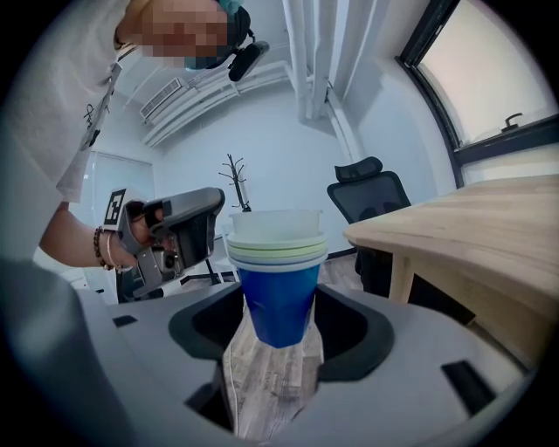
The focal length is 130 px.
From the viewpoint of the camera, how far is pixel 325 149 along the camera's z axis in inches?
62.63

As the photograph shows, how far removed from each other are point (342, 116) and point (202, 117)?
233.1cm

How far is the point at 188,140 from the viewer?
1873 millimetres

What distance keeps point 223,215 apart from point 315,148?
5.223 feet

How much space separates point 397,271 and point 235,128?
231.7 centimetres

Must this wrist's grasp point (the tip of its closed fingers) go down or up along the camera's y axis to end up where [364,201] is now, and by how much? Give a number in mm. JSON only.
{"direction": "up", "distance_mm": 150}

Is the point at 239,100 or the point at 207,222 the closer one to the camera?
the point at 207,222

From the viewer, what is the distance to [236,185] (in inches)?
65.17

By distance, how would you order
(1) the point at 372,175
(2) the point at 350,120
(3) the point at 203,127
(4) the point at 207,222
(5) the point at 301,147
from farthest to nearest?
(3) the point at 203,127, (5) the point at 301,147, (2) the point at 350,120, (1) the point at 372,175, (4) the point at 207,222

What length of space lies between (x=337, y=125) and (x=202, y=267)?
2.896m

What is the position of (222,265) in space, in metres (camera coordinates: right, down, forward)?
(-0.648, 0.538, 1.326)

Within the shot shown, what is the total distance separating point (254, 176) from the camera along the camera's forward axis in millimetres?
1721

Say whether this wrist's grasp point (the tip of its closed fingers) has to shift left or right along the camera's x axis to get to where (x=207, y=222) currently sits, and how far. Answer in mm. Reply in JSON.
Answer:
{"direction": "left", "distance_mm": 101}

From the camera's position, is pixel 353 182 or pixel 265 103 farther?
pixel 265 103

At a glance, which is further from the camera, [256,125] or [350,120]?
[256,125]

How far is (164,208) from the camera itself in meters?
0.121

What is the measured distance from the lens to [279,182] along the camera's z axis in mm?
1684

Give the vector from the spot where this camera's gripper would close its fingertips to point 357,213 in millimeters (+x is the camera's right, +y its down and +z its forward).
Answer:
(450, -75, 586)

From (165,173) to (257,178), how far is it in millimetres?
1953

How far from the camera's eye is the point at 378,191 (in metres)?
0.705

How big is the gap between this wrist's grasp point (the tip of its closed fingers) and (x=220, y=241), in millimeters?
2033

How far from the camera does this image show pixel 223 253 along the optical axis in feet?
6.200

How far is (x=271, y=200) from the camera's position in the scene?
5.630 feet

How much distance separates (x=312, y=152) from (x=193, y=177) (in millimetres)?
1881

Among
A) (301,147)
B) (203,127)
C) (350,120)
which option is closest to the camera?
(350,120)

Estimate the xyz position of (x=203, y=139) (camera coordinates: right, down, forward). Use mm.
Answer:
(-1292, -1311, 1819)

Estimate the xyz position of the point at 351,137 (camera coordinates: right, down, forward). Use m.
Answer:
(0.706, -0.799, 1.098)
